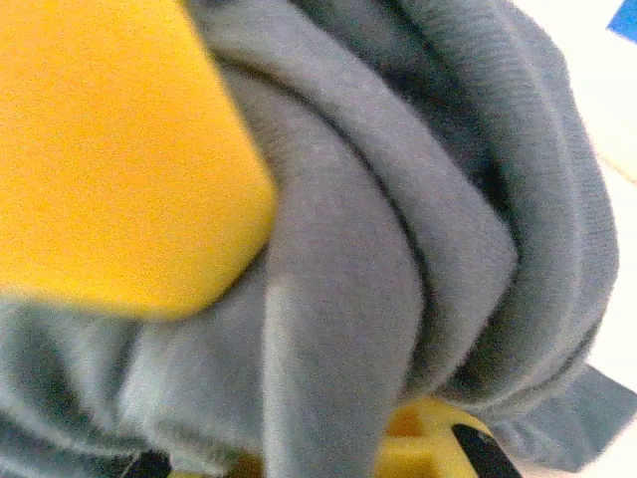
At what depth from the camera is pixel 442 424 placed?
64mm

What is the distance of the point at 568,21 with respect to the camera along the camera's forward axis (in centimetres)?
47.2

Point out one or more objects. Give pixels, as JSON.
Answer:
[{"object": "t-shirt", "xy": [398, 249]}]

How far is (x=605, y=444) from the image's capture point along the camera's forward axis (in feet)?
0.99

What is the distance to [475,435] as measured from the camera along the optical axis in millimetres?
61

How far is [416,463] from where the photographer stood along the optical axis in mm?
60

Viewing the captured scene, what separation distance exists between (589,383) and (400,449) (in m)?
0.34

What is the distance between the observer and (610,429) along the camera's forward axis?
1.008 feet

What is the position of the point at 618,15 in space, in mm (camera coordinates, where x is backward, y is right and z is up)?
(-429, 333, 246)

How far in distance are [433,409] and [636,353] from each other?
399 mm

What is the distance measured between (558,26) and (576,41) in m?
0.03

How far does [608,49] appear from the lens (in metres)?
0.45

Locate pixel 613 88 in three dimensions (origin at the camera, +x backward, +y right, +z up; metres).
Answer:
(-0.460, 0.353, 0.179)

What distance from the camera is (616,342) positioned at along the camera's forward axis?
358 mm
